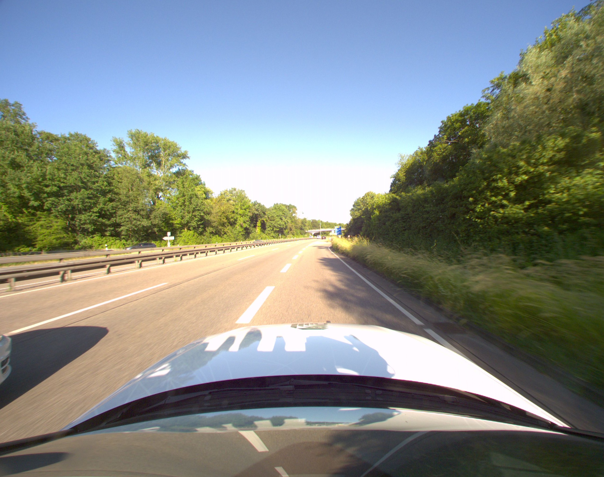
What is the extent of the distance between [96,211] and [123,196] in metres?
4.78

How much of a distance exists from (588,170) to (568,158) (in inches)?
26.4

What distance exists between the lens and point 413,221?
51.0 ft

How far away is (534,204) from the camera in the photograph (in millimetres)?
8246

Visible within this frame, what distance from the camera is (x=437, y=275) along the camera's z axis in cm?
435

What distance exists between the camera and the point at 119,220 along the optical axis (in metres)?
39.4

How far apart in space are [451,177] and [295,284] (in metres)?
10.9

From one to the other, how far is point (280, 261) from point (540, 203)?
1193 centimetres

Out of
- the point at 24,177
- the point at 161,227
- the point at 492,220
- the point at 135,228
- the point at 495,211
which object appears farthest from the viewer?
the point at 161,227

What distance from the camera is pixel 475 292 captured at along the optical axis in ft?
13.0

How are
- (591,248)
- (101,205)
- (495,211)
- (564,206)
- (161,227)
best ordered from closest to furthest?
(591,248), (564,206), (495,211), (101,205), (161,227)

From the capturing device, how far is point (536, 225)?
761 cm

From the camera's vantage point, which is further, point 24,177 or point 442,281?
point 24,177

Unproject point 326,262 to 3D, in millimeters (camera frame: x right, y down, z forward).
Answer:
(1217, 1475, 13352)

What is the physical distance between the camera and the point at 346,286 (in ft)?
22.5

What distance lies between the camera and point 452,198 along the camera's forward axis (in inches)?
444

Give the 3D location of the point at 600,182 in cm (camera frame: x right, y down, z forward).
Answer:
(799, -147, 613)

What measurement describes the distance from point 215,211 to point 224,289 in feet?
190

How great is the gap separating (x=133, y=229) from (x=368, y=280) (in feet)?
164

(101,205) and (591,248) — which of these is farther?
(101,205)

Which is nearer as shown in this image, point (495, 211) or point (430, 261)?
point (430, 261)

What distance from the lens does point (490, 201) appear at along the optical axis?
911cm

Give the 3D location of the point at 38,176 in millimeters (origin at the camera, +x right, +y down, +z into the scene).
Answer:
(-37186, -8301, 31415)
